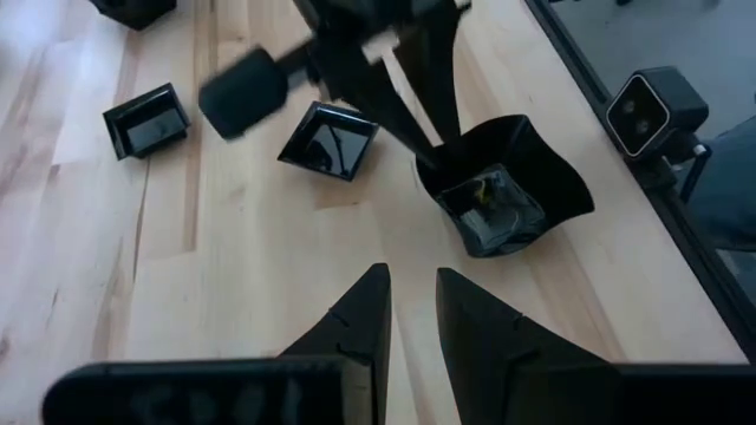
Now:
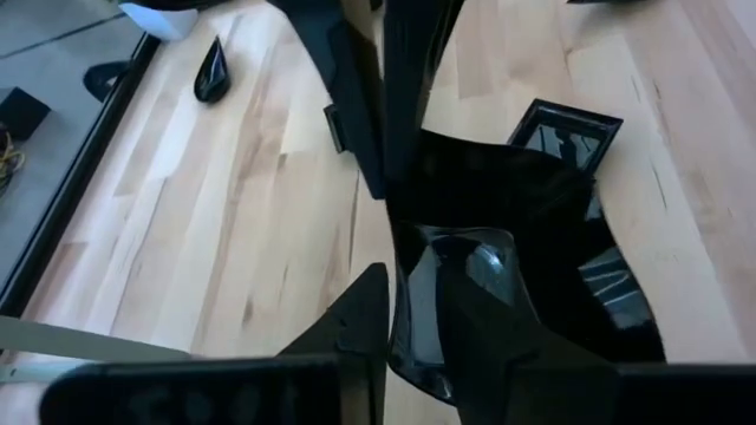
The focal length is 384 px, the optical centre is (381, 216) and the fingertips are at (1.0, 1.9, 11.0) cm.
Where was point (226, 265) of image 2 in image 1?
out of view
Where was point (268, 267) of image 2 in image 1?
[33, 294]
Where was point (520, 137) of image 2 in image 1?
[302, 136]
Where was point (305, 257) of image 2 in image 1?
[82, 276]
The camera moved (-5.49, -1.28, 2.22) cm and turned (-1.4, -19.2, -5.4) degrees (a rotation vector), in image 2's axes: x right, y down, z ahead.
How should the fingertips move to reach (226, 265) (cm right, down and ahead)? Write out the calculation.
In image 1: out of view, so can't triangulate
Estimated depth ≈ 32.7 cm
Right of the camera = (x − centre x) × depth ÷ focal length = (226 − 381) × 32.7 ÷ 384 = -13.2 cm
Down from the camera = (y − centre y) × depth ÷ focal length = (265 − 216) × 32.7 ÷ 384 = 4.2 cm
From the fingertips = (right, down, depth) − fingertips = (-13.2, 4.2, 32.7) − (1.0, 1.9, 11.0) = (-14.2, 2.3, 21.7) cm
Would the fingertips close on that exact spot? no
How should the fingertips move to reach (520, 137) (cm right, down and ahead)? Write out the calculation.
In image 1: (302, 136)
Lens distortion: small
Without the rotation = (302, 136) rotated by (1.4, 19.2, 5.4) degrees = (440, 126)
Shift in x = 440 − 520 = -80 px
Pixels from centre = 440 − 381 = 59 px
Depth = (focal length × move right − pixels from centre × move ahead) ÷ shift = (384 × (-5.49) − 59 × 2.22) ÷ (-80) = (-2108.16 − 130.98) ÷ (-80) = -2239.14 ÷ (-80) = 28.0 cm
Right of the camera = (x − centre x) × depth ÷ focal length = (520 − 381) × 28.0 ÷ 384 = 10.1 cm
Down from the camera = (y − centre y) × depth ÷ focal length = (137 − 216) × 28.0 ÷ 384 = -5.8 cm
From the fingertips = (right, down, depth) − fingertips = (10.1, -5.8, 28.0) − (1.0, 1.9, 11.0) = (9.1, -7.7, 17.0) cm
Would the fingertips close on that exact spot? no
